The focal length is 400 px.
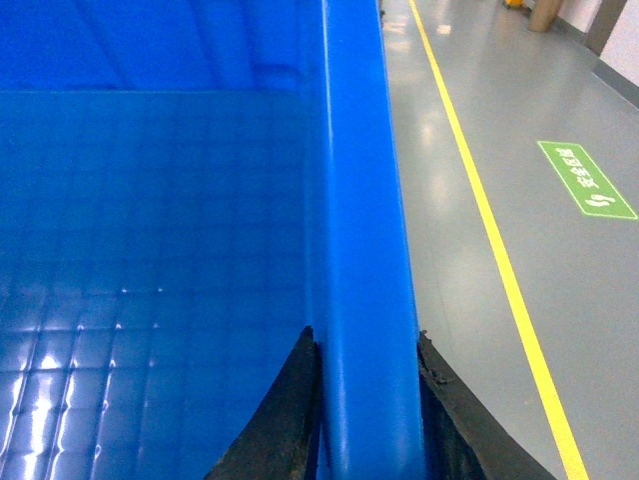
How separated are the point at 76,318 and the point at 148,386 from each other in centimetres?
5.9

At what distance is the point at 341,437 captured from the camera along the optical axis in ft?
0.222

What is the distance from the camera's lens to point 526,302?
4.734ft

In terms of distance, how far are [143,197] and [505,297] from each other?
4.763ft

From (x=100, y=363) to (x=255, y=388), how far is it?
0.086 metres

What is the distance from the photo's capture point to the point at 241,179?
0.256 m

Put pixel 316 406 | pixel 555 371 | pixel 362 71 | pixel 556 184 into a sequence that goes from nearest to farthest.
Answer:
1. pixel 316 406
2. pixel 362 71
3. pixel 555 371
4. pixel 556 184

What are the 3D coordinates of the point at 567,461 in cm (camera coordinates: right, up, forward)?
(64.9, -57.8, 107.5)

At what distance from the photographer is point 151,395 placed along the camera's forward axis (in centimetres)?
21.1

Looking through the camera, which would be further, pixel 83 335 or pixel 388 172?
pixel 83 335

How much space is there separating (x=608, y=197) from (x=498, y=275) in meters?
0.860

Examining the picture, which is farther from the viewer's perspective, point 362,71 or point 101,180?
point 101,180

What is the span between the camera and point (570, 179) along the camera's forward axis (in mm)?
2017

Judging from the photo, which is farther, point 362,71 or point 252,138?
point 252,138

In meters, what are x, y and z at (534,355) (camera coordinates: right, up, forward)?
(0.671, -0.350, 1.290)

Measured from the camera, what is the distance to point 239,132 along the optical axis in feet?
0.876

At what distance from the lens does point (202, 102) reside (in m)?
0.273

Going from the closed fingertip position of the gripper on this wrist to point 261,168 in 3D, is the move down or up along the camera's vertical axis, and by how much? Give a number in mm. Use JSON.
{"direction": "up", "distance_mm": 74}

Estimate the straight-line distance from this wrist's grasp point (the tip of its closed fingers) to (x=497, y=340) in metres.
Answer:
1.377

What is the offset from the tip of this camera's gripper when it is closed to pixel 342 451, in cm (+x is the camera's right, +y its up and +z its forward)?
(-0.6, -1.2, -3.4)

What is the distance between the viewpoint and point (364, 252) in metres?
0.077

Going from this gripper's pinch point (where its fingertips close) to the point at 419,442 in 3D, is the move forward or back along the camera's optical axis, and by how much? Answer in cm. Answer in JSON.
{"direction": "back", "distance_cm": 3.4}

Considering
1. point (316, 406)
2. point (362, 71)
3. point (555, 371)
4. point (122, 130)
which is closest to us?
point (316, 406)

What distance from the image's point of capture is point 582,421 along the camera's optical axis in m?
1.141

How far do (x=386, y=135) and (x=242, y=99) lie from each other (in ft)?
0.711

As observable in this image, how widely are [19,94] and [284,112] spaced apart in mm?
182

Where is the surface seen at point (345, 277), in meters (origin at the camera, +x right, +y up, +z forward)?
(0.004, -0.006, 0.076)
